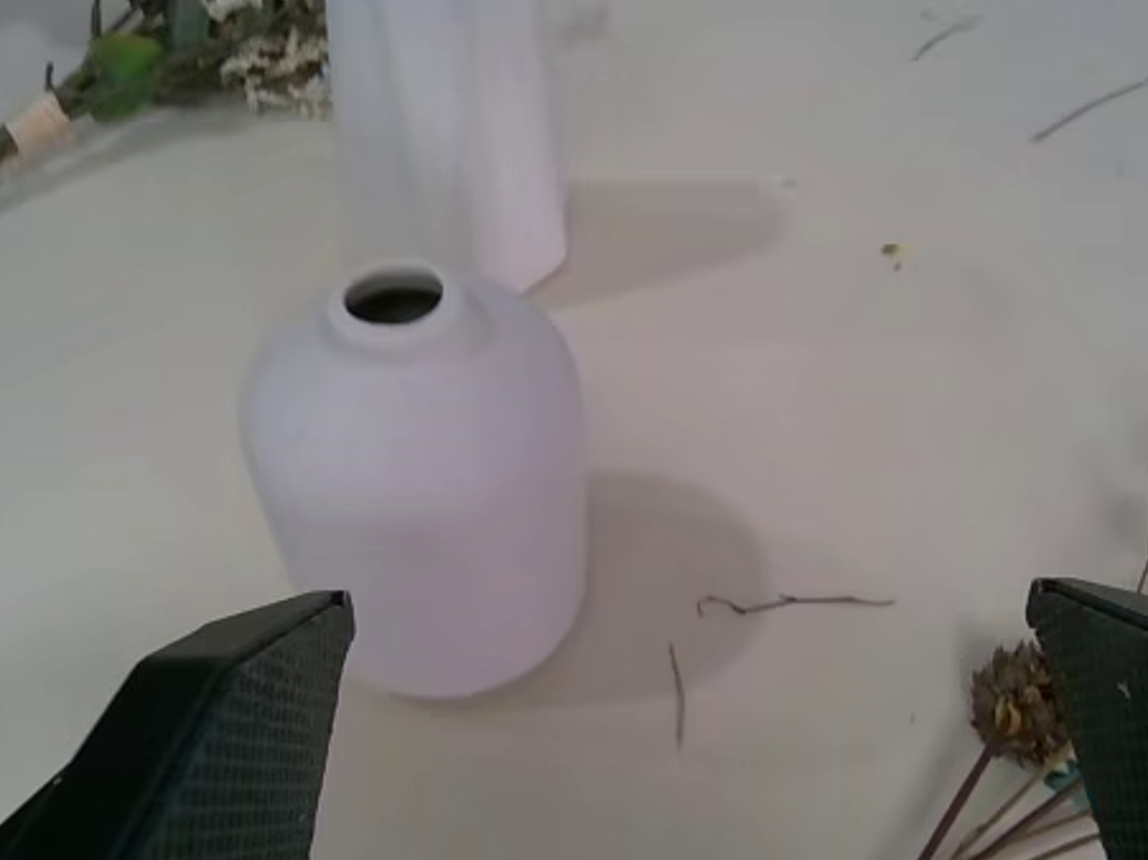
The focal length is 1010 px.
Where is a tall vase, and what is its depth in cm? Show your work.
Pixel: (411, 416)
Endpoints: (279, 541), (584, 419)
Size in pixels = √((584 - 279)² + (541 - 419)²) = 328 px
Actual size ≈ 6.8 cm
Depth = focal length · actual size / size in pixels = 1010 · 6.8 / 328 = 20.9 cm
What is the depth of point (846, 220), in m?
0.37
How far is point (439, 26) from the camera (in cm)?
27.0
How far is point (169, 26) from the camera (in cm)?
37.2
